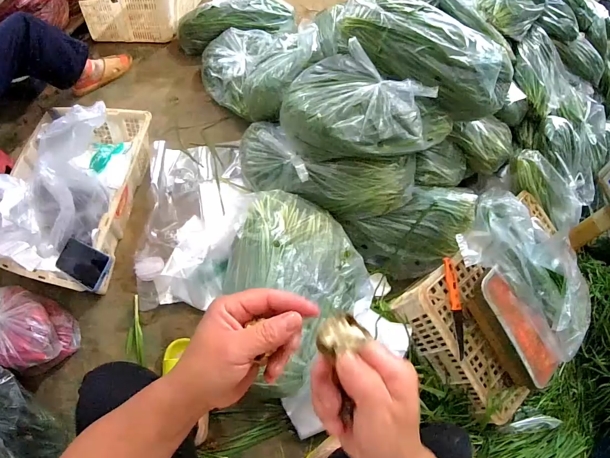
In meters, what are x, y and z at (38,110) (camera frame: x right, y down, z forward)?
(-0.940, -0.438, 0.881)

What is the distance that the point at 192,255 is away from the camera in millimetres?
688

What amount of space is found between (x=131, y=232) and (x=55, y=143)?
1.054 ft

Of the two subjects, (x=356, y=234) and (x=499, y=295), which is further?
(x=356, y=234)

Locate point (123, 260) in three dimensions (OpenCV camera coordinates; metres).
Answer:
(-0.429, 0.076, 0.721)

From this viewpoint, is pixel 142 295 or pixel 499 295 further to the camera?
pixel 142 295

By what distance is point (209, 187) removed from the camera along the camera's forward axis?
0.842 metres

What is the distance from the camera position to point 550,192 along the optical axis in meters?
0.826

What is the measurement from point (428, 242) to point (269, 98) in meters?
0.525

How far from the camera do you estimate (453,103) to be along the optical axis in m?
0.675

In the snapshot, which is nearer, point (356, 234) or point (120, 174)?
point (120, 174)

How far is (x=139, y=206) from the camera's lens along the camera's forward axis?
792mm

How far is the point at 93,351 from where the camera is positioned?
616 millimetres

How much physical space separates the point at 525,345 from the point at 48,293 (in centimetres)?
104.3

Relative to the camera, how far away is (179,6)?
103.6 centimetres

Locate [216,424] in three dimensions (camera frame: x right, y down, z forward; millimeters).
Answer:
(-174, 406, 601)

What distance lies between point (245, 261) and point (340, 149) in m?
0.301

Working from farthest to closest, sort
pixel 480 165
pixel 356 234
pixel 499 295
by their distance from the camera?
1. pixel 480 165
2. pixel 356 234
3. pixel 499 295

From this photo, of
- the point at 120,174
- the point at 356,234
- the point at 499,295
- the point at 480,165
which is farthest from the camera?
the point at 480,165

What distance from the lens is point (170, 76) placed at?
3.357ft

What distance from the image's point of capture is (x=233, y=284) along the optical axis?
2.203ft

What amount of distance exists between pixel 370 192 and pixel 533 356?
50.3cm

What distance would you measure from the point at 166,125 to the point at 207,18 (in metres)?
0.426
